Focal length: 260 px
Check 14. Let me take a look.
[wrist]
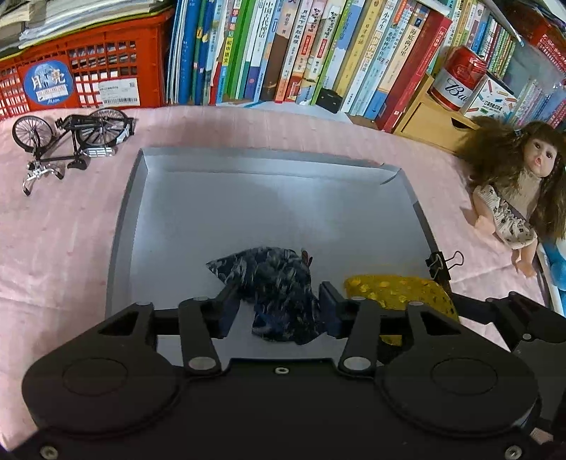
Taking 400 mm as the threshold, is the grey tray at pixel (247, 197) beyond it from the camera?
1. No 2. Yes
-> 1
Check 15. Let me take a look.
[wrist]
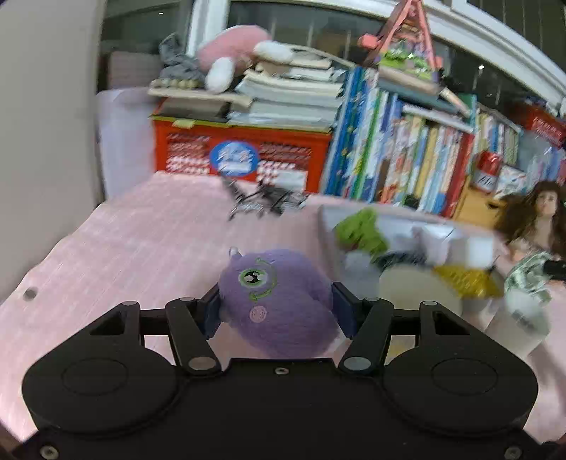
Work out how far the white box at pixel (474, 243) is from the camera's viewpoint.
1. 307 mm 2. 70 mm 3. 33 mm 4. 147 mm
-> 1
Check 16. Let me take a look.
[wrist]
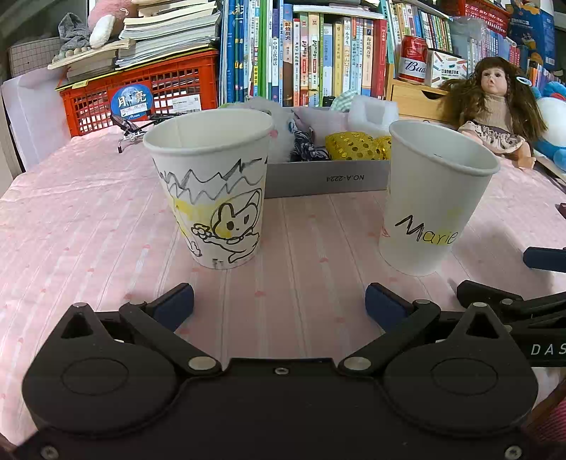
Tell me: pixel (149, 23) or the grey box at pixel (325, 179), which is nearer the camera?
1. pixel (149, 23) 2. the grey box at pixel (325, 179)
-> 2
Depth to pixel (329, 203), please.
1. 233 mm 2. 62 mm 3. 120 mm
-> 1
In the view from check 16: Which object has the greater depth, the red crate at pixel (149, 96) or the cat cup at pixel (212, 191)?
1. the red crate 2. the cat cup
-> 1
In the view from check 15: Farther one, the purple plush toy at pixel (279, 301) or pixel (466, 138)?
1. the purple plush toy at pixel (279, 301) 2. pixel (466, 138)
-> 2
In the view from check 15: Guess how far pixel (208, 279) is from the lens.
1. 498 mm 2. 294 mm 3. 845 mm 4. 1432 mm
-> 2
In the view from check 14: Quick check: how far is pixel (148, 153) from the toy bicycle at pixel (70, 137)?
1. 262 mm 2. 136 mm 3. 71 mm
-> 2
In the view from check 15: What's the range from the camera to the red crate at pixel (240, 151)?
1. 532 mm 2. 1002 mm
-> 1
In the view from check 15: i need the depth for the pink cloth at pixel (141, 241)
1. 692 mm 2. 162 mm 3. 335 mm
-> 3
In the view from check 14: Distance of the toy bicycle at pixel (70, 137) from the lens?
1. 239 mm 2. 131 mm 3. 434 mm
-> 1
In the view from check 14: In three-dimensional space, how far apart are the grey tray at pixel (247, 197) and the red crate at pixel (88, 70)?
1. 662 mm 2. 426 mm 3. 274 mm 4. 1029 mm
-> 3
